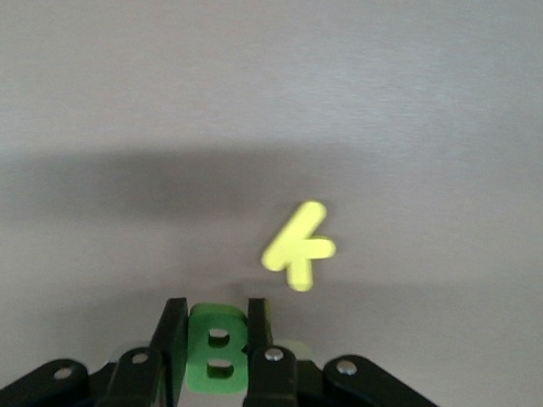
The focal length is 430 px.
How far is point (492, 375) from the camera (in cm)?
17.7
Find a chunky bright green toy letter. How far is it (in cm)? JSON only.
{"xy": [204, 374], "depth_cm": 14.6}
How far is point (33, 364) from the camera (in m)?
0.188
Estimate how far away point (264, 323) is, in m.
0.138
